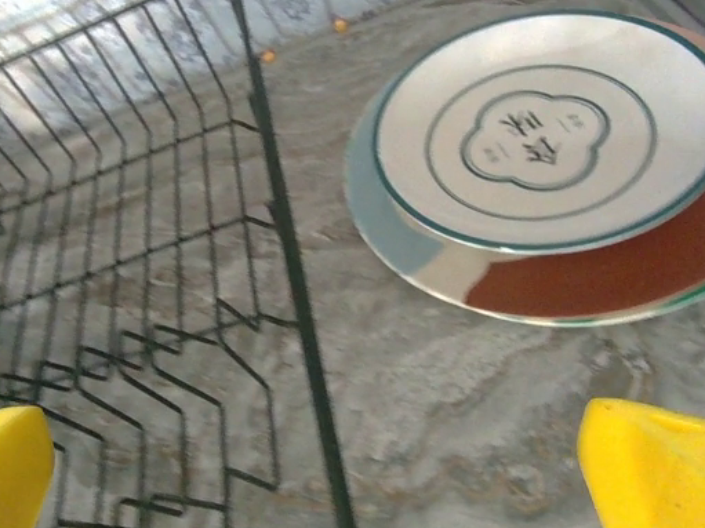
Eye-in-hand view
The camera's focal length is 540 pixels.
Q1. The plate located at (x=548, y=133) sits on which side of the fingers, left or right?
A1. right

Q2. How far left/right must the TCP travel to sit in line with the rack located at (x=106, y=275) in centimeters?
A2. left: 15.9 centimeters

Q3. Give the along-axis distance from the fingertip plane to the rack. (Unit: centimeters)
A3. 29.7 centimeters

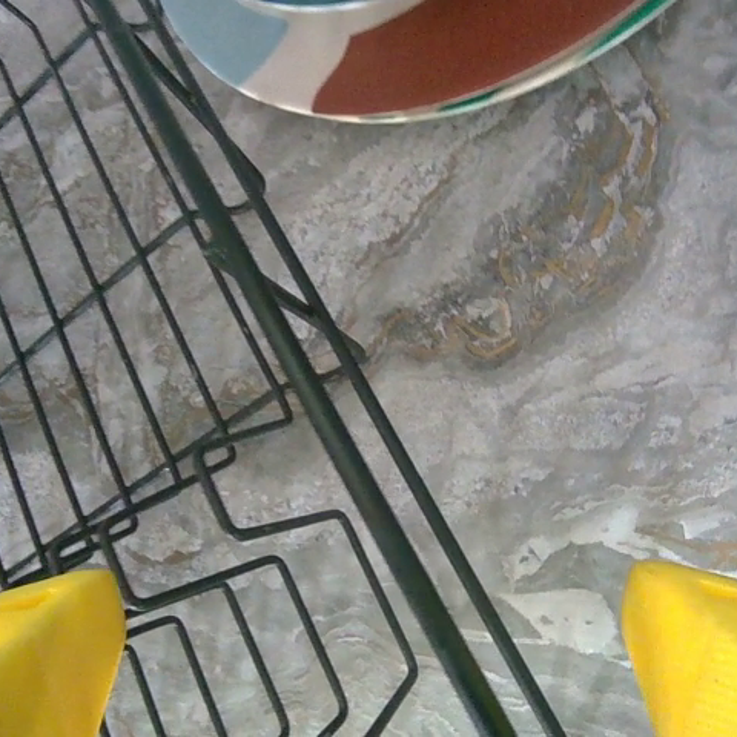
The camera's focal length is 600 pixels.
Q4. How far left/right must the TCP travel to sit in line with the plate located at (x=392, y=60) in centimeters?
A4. right: 0.9 centimeters

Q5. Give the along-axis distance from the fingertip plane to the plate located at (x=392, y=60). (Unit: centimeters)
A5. 16.3 centimeters

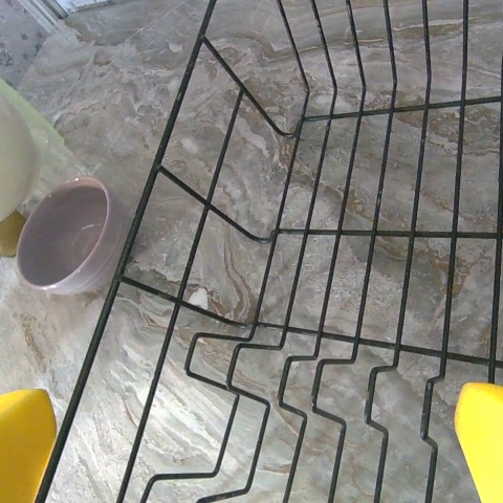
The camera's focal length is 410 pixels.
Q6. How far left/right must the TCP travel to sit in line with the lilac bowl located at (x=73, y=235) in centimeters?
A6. left: 18.7 centimeters

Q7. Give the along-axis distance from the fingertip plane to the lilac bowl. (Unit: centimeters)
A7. 33.0 centimeters

